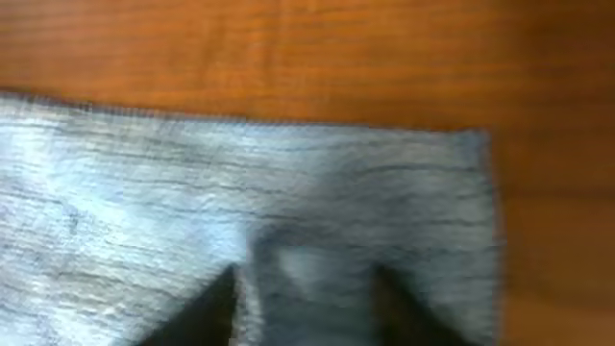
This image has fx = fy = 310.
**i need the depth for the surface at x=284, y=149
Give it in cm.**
10.3

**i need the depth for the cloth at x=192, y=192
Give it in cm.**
11.0

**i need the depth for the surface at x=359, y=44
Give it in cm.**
10.0

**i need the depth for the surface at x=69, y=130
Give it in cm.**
12.6

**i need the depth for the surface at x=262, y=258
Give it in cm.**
10.3

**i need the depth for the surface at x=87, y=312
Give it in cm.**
12.1

